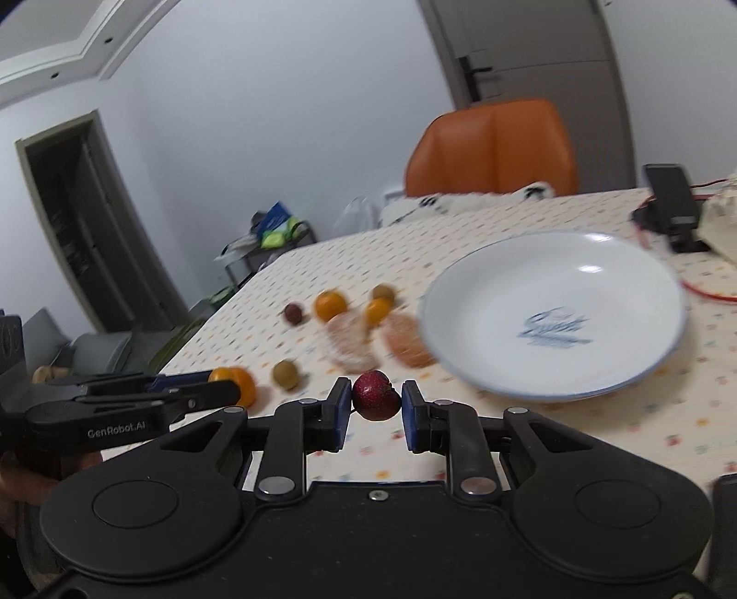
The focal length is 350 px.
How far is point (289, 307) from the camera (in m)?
0.39
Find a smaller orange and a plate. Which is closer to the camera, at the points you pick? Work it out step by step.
Smaller orange: pixel (331, 302), depth ≈ 35.6 cm
Plate: pixel (553, 314), depth ≈ 25.6 cm
Compare the depths: 25.6 < 35.6
Answer: plate
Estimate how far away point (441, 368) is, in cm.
25.9
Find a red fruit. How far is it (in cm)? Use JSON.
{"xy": [374, 396], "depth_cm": 12.9}
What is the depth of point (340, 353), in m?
0.29
